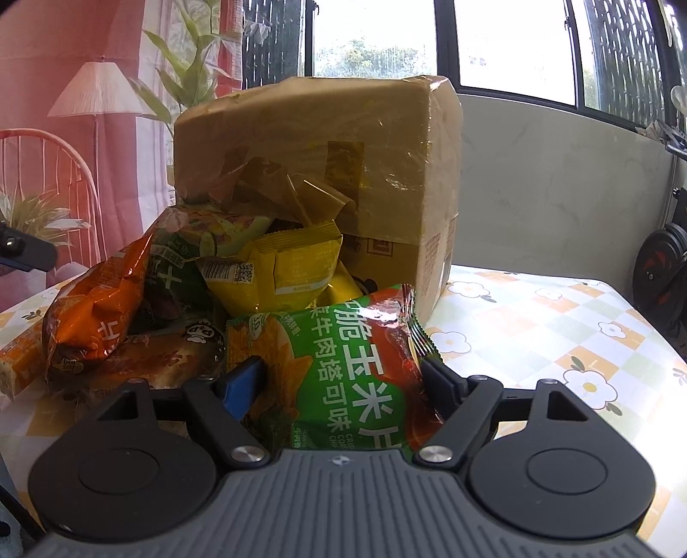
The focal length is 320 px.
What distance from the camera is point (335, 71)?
144.3cm

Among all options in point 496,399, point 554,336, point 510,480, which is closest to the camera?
point 510,480

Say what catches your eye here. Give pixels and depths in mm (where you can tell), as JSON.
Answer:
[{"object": "checked tablecloth", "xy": [558, 334], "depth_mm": 290}, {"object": "red wire chair", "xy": [47, 180]}, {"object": "yellow bag", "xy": [288, 270], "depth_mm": 199}, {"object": "orange biscuit pack", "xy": [18, 360]}]

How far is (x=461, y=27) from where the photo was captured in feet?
3.84

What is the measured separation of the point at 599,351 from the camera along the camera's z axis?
252 millimetres

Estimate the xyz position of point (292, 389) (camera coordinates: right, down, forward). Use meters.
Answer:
(-0.020, 0.041, 0.119)

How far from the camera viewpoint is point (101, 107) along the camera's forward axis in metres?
0.44

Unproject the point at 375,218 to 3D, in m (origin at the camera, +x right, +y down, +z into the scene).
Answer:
(0.024, -0.050, 0.233)

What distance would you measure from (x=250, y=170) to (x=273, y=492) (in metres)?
0.26

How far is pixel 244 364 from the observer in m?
0.12

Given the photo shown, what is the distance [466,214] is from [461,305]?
1218mm

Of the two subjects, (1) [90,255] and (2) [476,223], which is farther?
(2) [476,223]

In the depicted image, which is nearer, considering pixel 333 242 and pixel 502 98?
pixel 333 242

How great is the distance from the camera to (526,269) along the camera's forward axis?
4.753 feet

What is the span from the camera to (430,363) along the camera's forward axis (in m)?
0.12

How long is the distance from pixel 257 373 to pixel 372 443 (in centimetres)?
5.3

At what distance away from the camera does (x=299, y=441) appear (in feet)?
0.35
